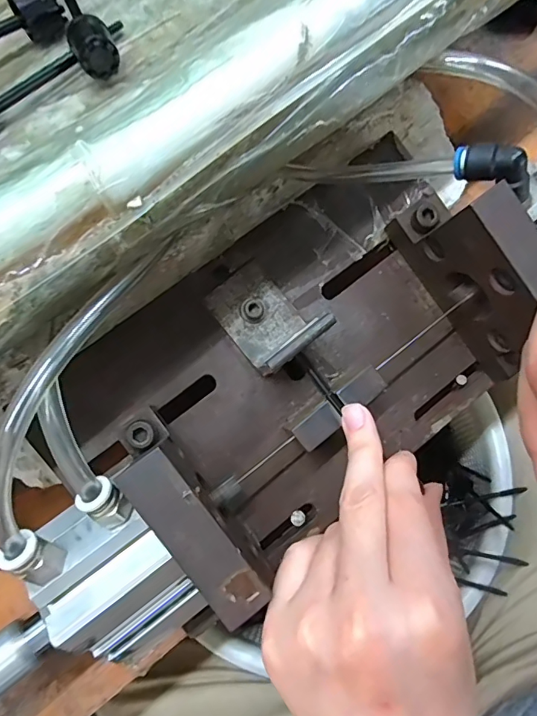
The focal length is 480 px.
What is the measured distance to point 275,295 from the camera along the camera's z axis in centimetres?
24.6

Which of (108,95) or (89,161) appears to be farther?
(108,95)

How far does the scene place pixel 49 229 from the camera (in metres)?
0.157

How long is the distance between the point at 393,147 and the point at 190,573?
0.236 m

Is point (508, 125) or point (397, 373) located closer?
point (397, 373)

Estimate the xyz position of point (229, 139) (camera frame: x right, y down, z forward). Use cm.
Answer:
(-1.3, -7.6, 17.1)

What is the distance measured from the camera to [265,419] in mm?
247

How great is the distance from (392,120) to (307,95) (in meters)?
0.130

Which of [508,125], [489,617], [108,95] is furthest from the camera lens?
[489,617]

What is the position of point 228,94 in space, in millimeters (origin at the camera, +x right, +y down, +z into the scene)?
(-13, -89, 167)

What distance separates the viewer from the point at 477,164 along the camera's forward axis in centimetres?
20.4

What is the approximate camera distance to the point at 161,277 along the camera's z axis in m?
0.261

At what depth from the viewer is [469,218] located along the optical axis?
197 millimetres

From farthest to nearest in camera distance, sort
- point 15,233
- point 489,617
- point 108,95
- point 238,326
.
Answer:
point 489,617, point 238,326, point 108,95, point 15,233

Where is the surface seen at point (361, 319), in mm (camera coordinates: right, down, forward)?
(51, -20, 256)

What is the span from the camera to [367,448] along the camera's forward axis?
201 millimetres

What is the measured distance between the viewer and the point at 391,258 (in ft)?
0.854

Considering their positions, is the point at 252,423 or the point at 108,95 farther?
the point at 252,423

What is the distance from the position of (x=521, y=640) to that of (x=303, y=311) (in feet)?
1.080

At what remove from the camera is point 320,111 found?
0.185 meters

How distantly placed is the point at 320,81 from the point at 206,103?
4.5cm

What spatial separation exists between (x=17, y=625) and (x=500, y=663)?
0.346 metres
